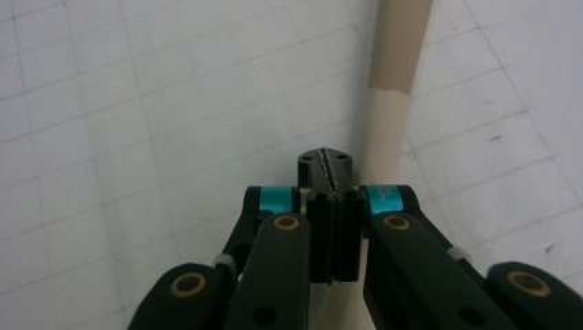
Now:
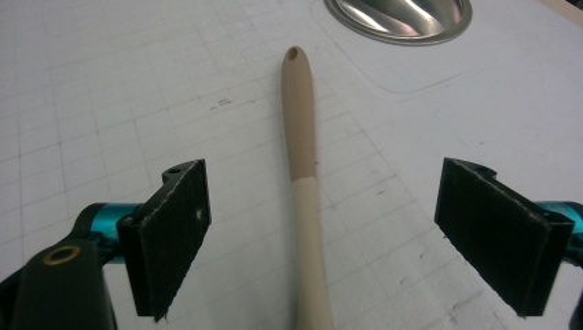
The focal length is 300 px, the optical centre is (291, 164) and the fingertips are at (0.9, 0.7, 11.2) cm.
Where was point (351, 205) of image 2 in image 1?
[440, 153]
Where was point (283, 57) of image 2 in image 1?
out of view
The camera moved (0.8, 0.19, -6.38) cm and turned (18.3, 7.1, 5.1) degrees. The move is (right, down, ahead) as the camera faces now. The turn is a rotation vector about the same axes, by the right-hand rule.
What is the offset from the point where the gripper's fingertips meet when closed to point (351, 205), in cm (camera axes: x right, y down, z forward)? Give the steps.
Same point in image 1: (440, 153)
Lens distortion: small
With the camera's turn undone = (440, 153) rotated by (-18.3, -7.1, -5.1) degrees = (403, 237)
Shift in x = 403 − 351 = 52 px
Pixels from centre = 403 − 291 = 112 px
Depth = (focal length × move right − pixels from centre × move ahead) / shift = (300 × 0.8 − 112 × (-6.38)) / 52 = (240 − (-714.56)) / 52 = 954.56 / 52 = 18.4 cm
Right of the camera = (x − centre x) × depth / focal length = (351 − 291) × 18.4 / 300 = 3.7 cm
Down from the camera = (y − centre y) × depth / focal length = (205 − 164) × 18.4 / 300 = 2.5 cm
From the fingertips = (right, down, depth) − fingertips = (3.7, 2.5, 18.4) − (0.9, 0.7, 11.2) = (2.8, 1.8, 7.2) cm
Would the fingertips close on that exact spot? no
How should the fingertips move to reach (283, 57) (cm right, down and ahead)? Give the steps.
Same point in image 1: out of view, so can't triangulate
Depth by eye ≈ 24.9 cm
Right of the camera = (x − centre x) × depth / focal length = (283 − 291) × 24.9 / 300 = -0.7 cm
Down from the camera = (y − centre y) × depth / focal length = (57 − 164) × 24.9 / 300 = -8.9 cm
From the fingertips = (right, down, depth) − fingertips = (-0.7, -8.9, 24.9) − (0.9, 0.7, 11.2) = (-1.6, -9.6, 13.7) cm
Would the fingertips close on that exact spot? no
